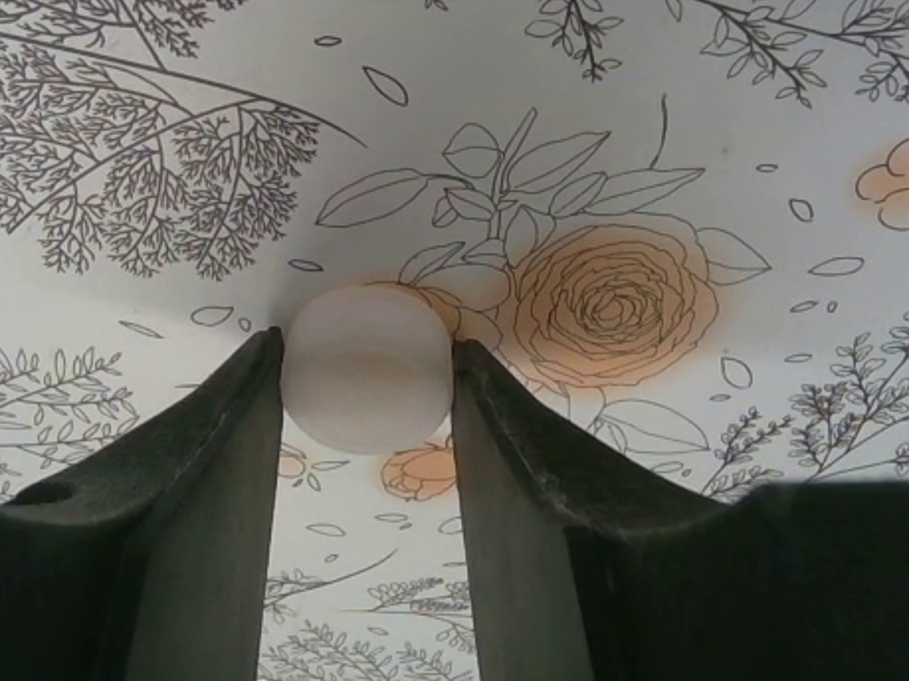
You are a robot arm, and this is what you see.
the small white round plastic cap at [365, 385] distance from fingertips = 11 mm
